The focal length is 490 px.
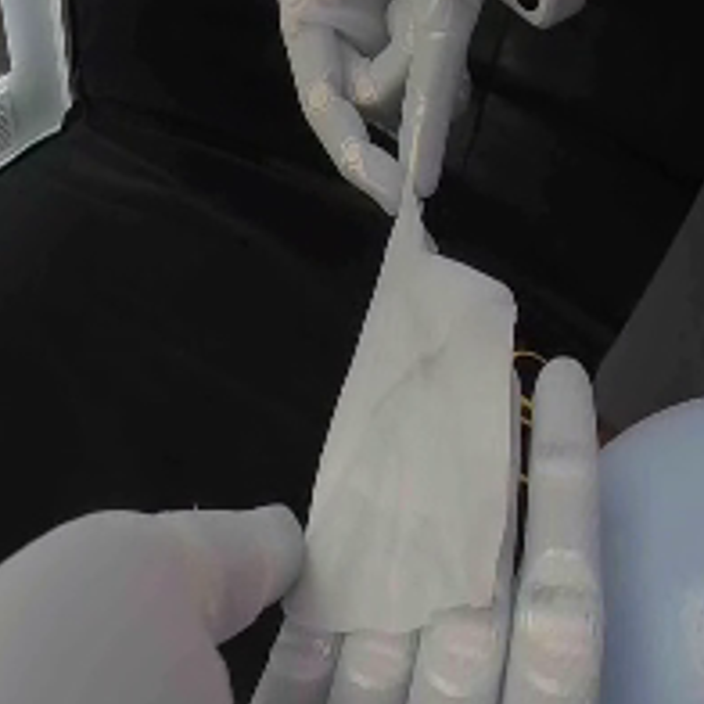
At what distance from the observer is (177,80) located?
4.213 feet

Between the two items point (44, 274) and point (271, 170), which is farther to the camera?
point (271, 170)

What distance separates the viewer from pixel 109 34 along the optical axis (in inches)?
49.71

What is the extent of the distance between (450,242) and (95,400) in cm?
90.6

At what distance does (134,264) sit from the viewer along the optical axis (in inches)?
42.49

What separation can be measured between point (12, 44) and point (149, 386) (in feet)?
3.262

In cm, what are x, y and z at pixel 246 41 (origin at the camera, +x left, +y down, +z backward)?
(22.7, -64.5, -117.9)

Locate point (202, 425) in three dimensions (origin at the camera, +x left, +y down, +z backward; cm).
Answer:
(27.4, 10.6, -87.0)

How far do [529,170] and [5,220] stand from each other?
1301mm

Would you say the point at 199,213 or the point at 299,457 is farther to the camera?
the point at 199,213

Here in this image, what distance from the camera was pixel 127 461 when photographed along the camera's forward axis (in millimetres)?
786

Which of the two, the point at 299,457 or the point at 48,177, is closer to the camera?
the point at 299,457

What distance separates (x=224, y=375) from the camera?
0.949 meters

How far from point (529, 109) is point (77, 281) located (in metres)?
1.057

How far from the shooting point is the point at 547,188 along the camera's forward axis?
1.118m

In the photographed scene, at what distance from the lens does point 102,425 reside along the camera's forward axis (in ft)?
2.668

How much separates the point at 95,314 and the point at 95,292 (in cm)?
5.8

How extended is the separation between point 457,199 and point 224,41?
0.659 meters

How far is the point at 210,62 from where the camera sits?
123.4 cm

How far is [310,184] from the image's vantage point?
1316 millimetres

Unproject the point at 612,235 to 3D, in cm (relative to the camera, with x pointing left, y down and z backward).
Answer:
(-59.8, -23.4, -108.5)
